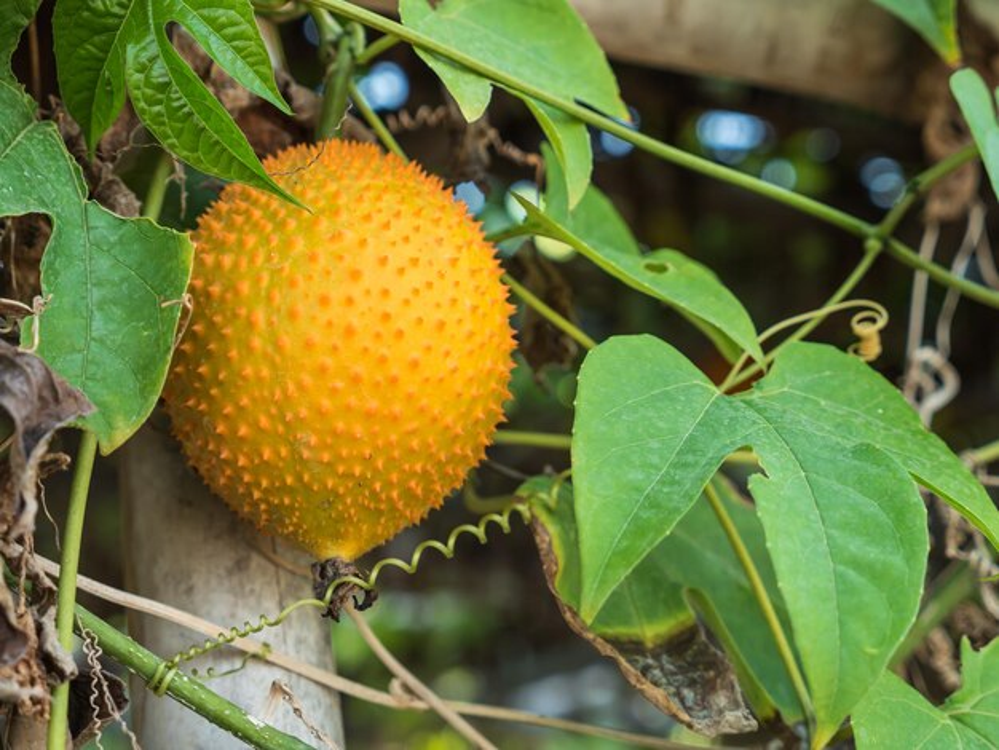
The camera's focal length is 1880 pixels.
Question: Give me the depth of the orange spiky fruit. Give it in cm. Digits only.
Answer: 55.4

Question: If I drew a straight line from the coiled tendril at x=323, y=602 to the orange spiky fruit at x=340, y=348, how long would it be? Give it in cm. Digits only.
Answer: 8.3

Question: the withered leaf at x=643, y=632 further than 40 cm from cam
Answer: Yes.

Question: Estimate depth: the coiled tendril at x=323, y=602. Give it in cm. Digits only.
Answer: 58.1

